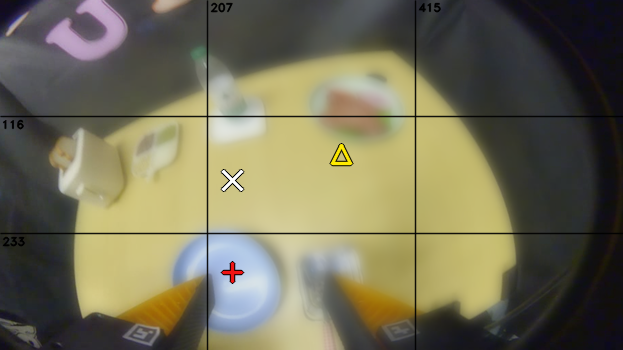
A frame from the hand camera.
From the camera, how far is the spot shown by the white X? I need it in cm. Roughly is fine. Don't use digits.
Forty-two centimetres.
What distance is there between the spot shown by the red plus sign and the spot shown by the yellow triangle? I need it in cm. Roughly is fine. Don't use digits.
Thirty-one centimetres.
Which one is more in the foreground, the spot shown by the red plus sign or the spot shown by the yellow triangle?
The spot shown by the red plus sign.
